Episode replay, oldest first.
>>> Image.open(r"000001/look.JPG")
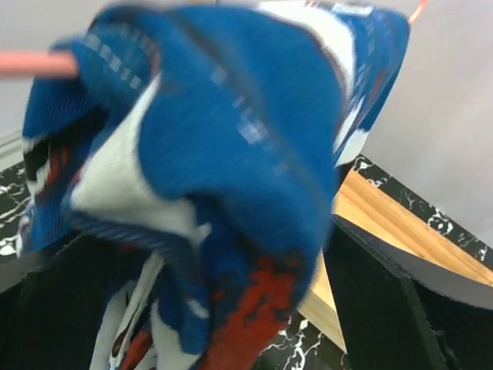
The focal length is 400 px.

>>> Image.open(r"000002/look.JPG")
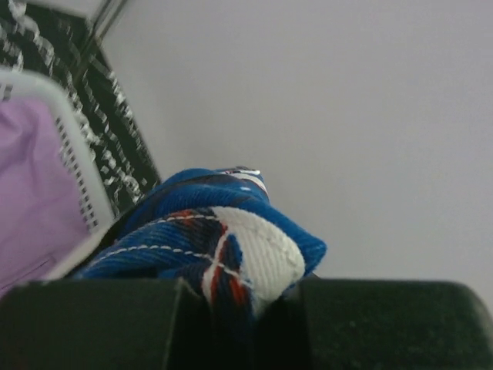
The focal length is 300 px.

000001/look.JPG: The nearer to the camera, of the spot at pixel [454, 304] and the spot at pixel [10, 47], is the spot at pixel [454, 304].
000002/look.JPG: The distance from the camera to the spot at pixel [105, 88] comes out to 55cm.
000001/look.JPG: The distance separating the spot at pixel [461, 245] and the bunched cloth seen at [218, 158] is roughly 72cm.
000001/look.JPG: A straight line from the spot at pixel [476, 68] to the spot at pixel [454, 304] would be 62cm long.
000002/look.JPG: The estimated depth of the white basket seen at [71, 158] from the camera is 36cm.
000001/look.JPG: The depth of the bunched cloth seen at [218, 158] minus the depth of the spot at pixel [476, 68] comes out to -50cm.
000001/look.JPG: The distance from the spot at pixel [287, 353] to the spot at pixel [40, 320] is 43cm.
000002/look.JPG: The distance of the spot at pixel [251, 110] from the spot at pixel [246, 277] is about 42cm.
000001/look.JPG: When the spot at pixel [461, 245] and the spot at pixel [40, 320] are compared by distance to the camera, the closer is the spot at pixel [40, 320].
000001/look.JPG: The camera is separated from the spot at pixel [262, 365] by 46cm.
